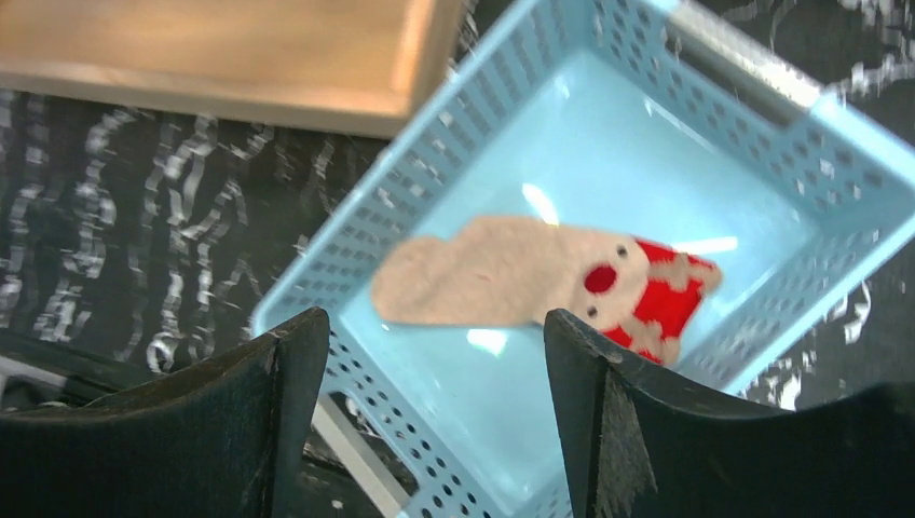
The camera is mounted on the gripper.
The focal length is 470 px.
To line the gripper up with the blue basket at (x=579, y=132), it needs to move 93 mm right.
Along the gripper's pointing direction, the blue basket lies ahead of the fingertips by 189 mm.
